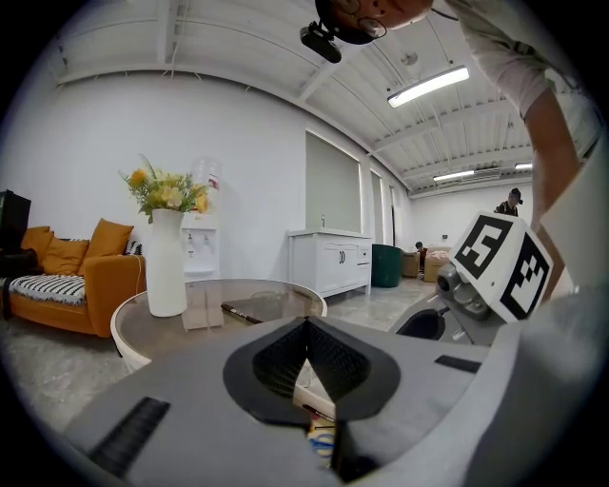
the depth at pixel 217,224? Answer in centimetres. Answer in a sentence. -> The camera is 96 centimeters from pixel 217,224.
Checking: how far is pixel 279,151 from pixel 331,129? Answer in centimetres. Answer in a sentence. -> It comes to 147 centimeters.
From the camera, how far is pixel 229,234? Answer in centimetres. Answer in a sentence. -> That's 128 centimeters.
